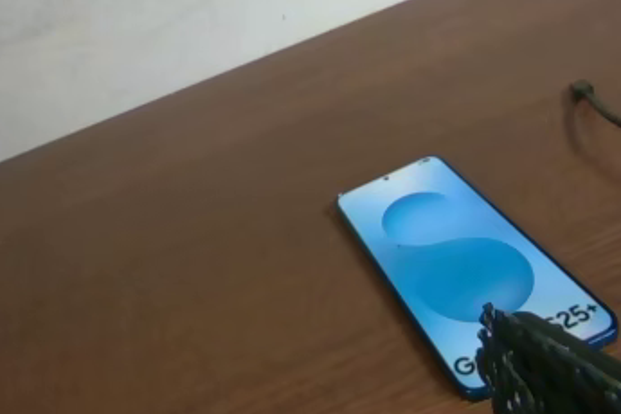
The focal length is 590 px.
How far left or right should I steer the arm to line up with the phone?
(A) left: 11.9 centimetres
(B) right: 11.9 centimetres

(B)

